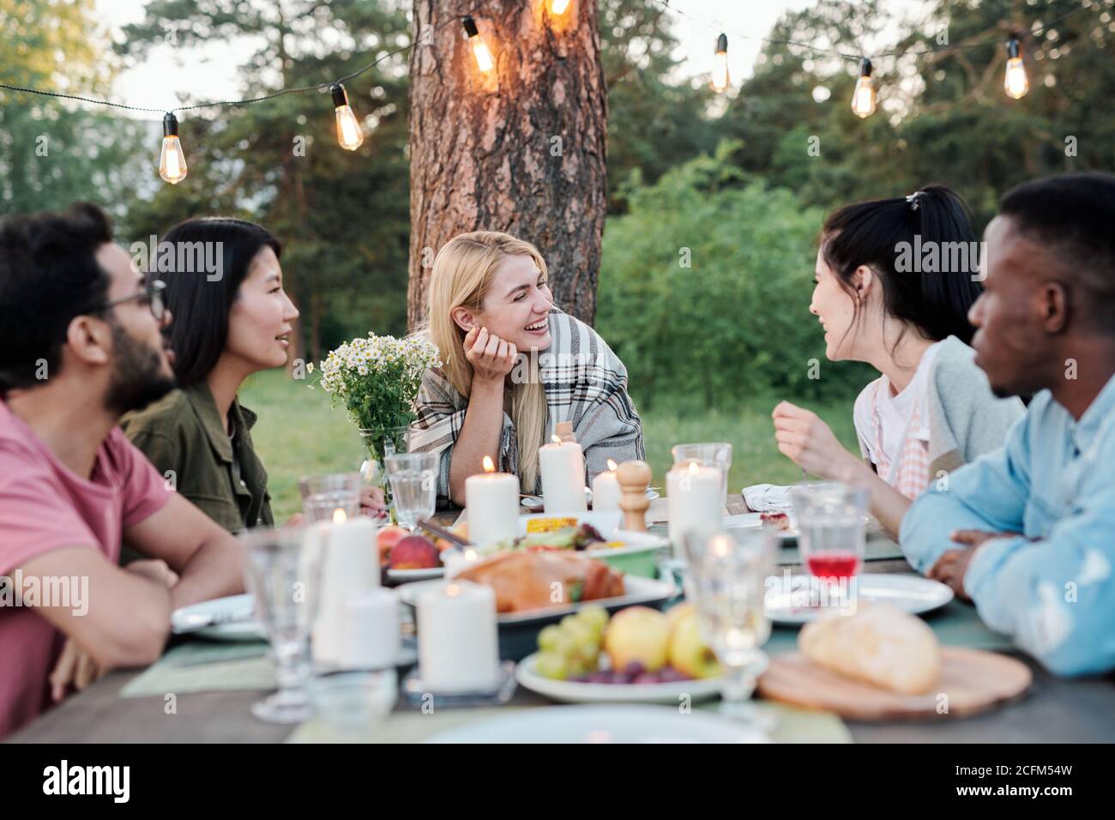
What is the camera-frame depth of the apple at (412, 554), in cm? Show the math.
Opposite edges: (388, 553), (440, 551)
True size parallel to the image plane: about 10.4 cm
Size in the image = sqrt((440 - 388)^2 + (553 - 551)^2) = 52 px
Focal length: about 1090 px
Distance = focal length * true size / size in the image = 1090 * 10.4 / 52 = 218.0 cm
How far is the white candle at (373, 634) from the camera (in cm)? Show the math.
Opposite edges: (372, 589), (372, 669)
True size parallel to the image plane: about 11.7 cm
Size in the image = 669 - 589 = 80 px
Distance = focal length * true size / size in the image = 1090 * 11.7 / 80 = 159.4 cm
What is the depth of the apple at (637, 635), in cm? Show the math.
Opposite edges: (605, 637), (670, 637)
True size parallel to the image plane: about 8.8 cm
Size in the image = 670 - 605 = 65 px
Distance = focal length * true size / size in the image = 1090 * 8.8 / 65 = 147.6 cm
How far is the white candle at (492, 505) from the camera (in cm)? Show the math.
Opposite edges: (492, 470), (492, 547)
True size parallel to the image plane: about 16.4 cm
Size in the image = 547 - 470 = 77 px
Distance = focal length * true size / size in the image = 1090 * 16.4 / 77 = 232.2 cm
